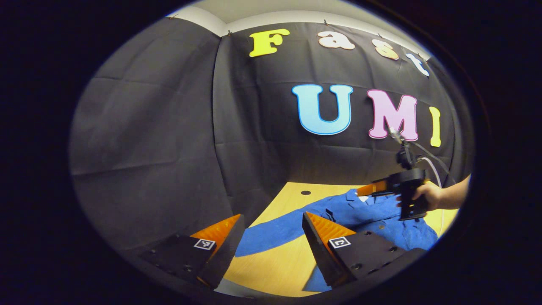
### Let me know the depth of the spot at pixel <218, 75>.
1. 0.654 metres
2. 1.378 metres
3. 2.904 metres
1

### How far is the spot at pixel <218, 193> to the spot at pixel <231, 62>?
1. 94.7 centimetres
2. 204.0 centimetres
1

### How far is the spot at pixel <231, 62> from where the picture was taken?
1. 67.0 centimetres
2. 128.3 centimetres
1

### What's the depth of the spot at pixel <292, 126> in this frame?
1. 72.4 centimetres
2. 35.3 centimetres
1

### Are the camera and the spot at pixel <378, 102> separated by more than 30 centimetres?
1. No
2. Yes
2

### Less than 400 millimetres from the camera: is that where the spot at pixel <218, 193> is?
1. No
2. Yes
1

